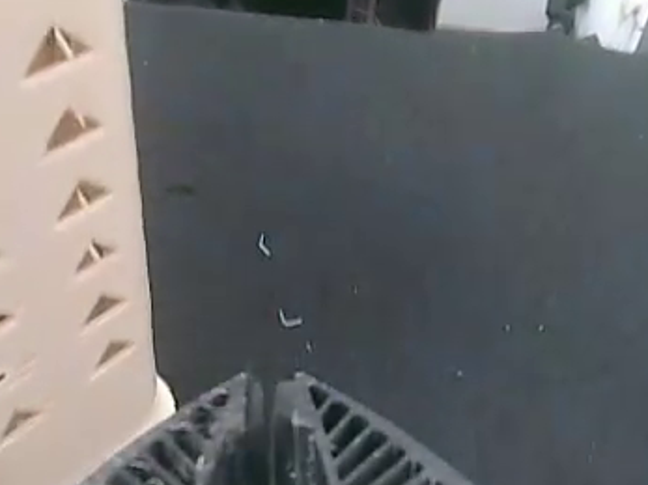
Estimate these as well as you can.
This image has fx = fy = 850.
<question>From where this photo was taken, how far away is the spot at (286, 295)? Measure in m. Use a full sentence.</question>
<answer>The range from the camera to the spot at (286, 295) is 0.275 m.</answer>
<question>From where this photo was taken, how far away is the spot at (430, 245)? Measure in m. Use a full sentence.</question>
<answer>The range from the camera to the spot at (430, 245) is 0.298 m.</answer>
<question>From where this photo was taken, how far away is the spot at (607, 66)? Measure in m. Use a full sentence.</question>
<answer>The range from the camera to the spot at (607, 66) is 0.390 m.</answer>
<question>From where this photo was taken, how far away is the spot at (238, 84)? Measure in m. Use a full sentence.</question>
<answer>The range from the camera to the spot at (238, 84) is 0.364 m.</answer>
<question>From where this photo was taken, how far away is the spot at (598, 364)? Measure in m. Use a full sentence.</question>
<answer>The range from the camera to the spot at (598, 364) is 0.261 m.</answer>
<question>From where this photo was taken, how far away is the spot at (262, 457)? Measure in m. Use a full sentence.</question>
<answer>The range from the camera to the spot at (262, 457) is 0.124 m.</answer>
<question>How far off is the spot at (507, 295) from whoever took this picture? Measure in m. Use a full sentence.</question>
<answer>The estimated depth of the spot at (507, 295) from the camera is 0.281 m.</answer>
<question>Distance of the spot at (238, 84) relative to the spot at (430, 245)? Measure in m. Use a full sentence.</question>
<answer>The distance of the spot at (430, 245) from the spot at (238, 84) is about 0.120 m.</answer>
